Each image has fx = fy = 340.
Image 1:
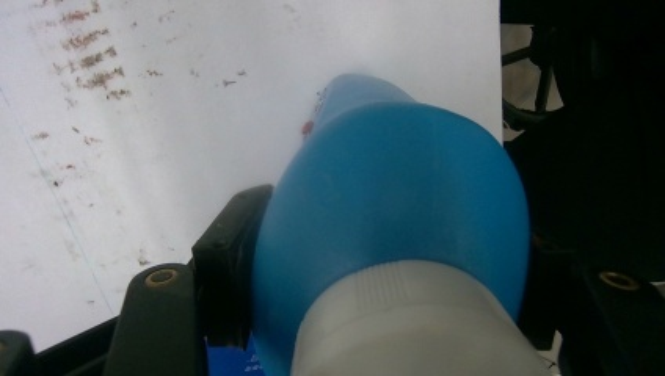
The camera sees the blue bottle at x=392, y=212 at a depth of 6.3cm.
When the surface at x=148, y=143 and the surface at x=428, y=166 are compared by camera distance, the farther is the surface at x=148, y=143.
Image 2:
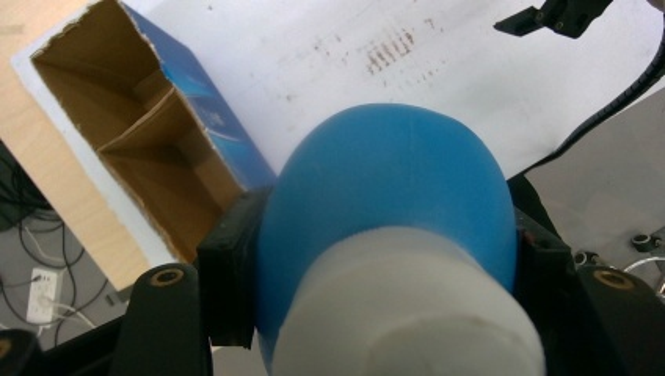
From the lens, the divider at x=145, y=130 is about 35.1cm away.
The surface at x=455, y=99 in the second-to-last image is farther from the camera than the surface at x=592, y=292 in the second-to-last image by 15.8cm.
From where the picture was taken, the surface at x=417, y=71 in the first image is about 21.7cm away.
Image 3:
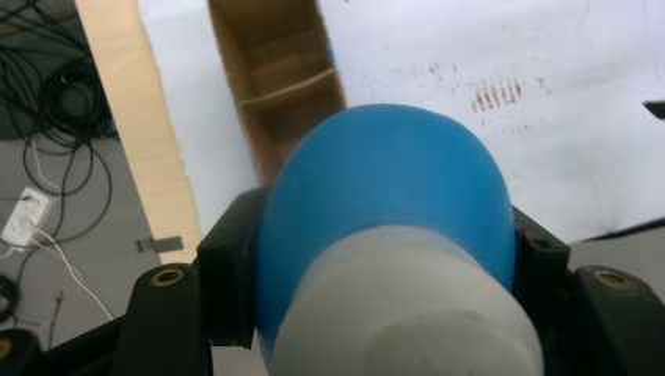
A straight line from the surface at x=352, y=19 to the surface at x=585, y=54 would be 33.9cm long.
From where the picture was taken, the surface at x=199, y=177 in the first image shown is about 23.4cm away.
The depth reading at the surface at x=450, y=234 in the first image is 6.3cm.
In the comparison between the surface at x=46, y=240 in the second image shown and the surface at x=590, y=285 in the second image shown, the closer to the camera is the surface at x=590, y=285 in the second image shown.
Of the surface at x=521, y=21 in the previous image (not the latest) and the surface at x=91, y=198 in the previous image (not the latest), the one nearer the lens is the surface at x=521, y=21 in the previous image (not the latest).
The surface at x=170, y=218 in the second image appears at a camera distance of 36.6cm.
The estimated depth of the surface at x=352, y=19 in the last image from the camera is 47.4cm.
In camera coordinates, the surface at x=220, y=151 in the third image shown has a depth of 50.5cm.
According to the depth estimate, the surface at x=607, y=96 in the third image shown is 49.4cm from the camera.
